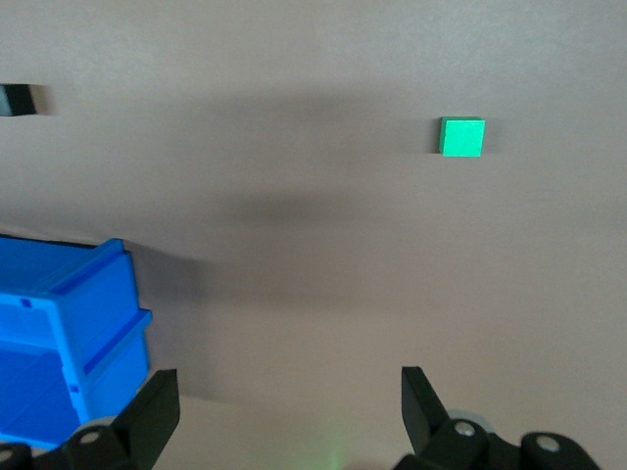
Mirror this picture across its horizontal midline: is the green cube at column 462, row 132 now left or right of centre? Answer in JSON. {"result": "right"}
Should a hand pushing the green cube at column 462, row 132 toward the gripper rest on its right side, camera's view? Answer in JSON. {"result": "yes"}
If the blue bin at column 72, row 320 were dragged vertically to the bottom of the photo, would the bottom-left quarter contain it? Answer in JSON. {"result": "yes"}
